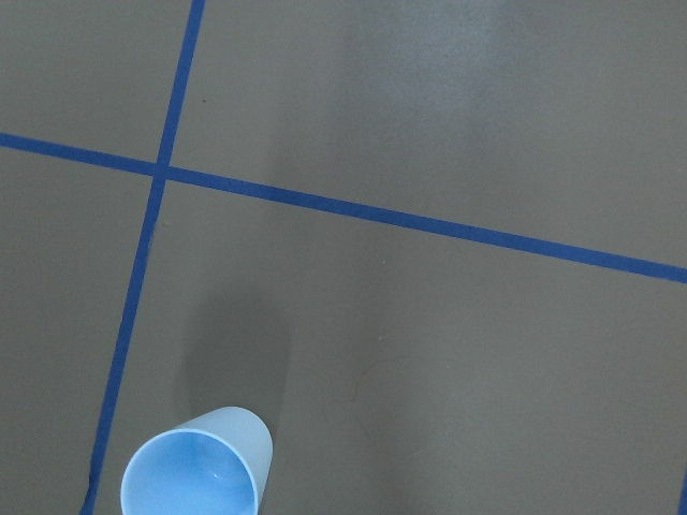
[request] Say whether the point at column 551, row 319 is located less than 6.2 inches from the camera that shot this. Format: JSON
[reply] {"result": false}
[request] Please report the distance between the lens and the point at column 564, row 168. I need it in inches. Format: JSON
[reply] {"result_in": 13.6}
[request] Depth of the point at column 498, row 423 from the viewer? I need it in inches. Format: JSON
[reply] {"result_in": 13.6}
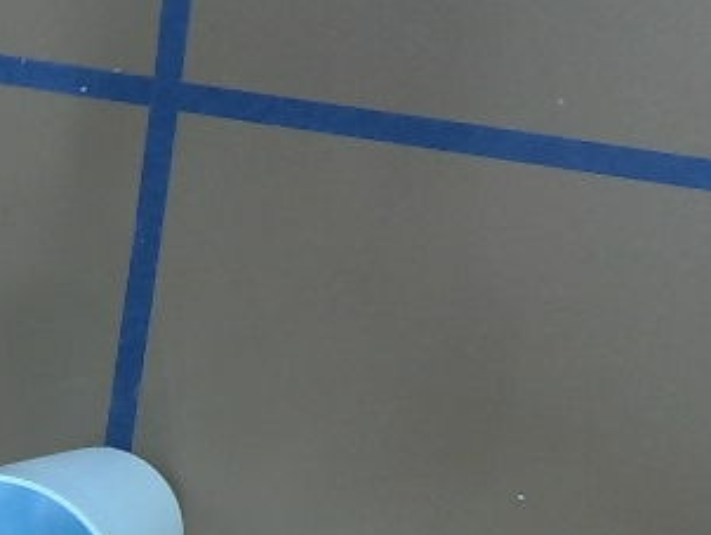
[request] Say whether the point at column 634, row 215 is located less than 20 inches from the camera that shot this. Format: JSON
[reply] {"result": true}
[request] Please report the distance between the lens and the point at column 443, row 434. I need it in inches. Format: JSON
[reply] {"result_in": 14.2}
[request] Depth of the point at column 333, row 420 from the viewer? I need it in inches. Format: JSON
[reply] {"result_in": 14.5}
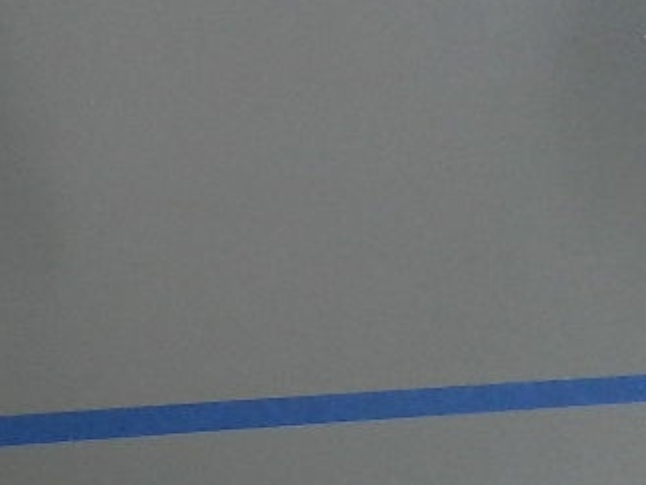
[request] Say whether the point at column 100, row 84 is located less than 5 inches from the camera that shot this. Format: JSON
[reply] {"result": false}
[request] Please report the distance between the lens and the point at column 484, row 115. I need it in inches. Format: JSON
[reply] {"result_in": 13.5}
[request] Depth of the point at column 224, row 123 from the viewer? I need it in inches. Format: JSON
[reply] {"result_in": 13.0}
